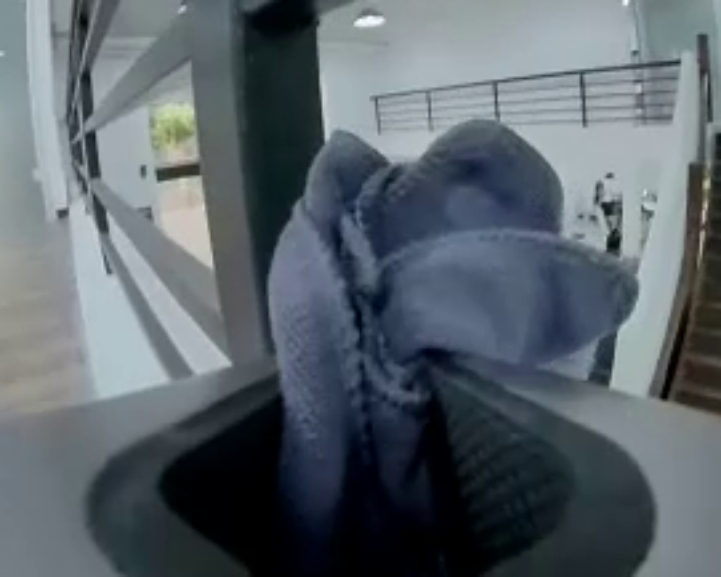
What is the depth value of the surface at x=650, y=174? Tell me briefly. The depth of the surface at x=650, y=174 is 4.72 m.
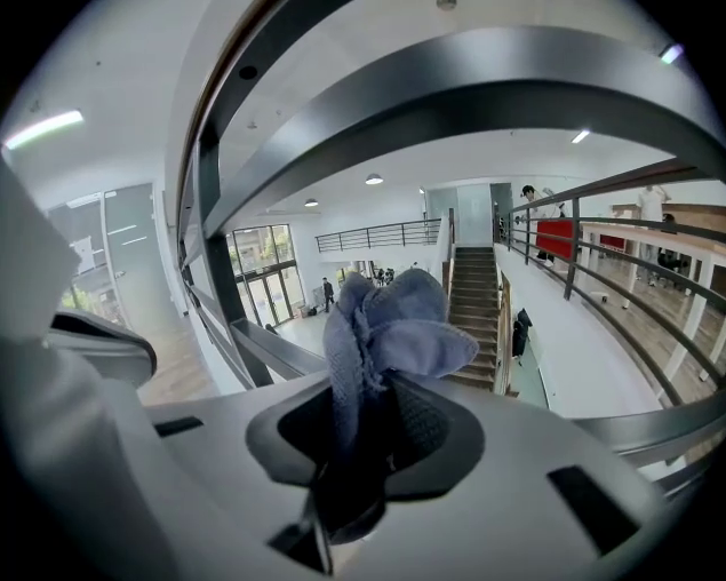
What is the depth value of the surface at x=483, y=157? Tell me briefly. The depth of the surface at x=483, y=157 is 3.73 m.
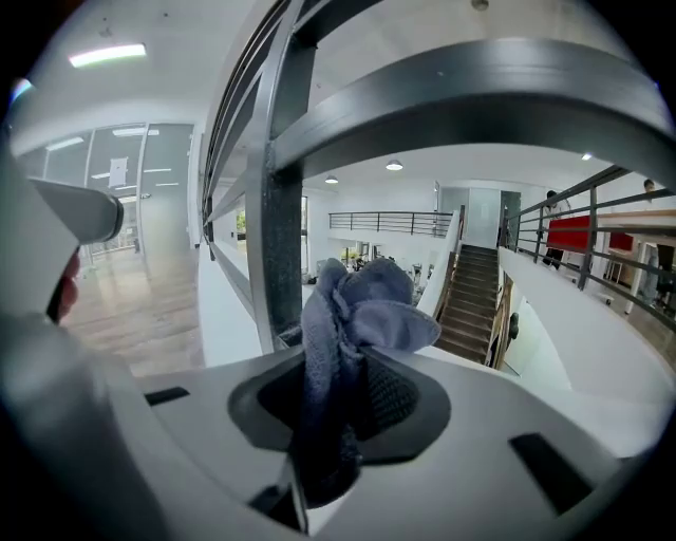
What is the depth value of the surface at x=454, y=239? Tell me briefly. The depth of the surface at x=454, y=239 is 3.64 m.
